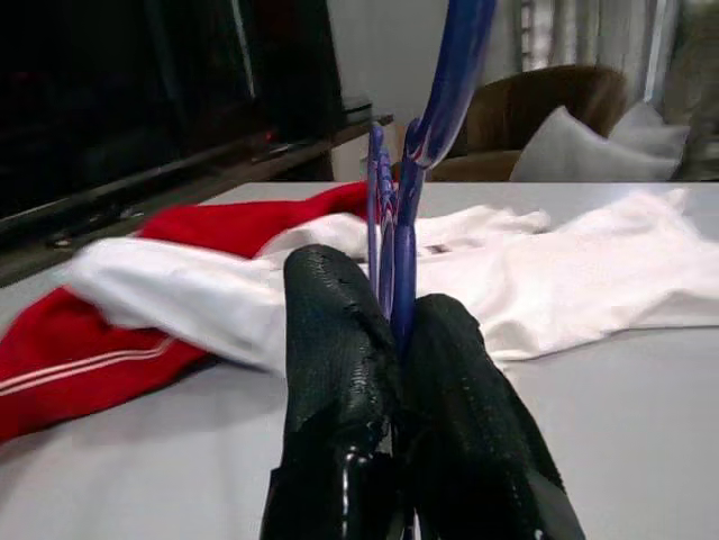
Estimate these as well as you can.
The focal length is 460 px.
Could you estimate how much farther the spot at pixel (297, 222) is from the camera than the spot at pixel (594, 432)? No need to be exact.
15 cm
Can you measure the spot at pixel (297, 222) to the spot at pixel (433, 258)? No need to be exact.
12 cm
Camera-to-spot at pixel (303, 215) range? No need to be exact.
40 cm
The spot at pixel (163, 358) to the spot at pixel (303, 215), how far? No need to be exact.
16 cm
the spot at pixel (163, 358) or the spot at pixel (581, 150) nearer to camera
the spot at pixel (163, 358)
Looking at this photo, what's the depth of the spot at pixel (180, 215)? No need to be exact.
43 cm
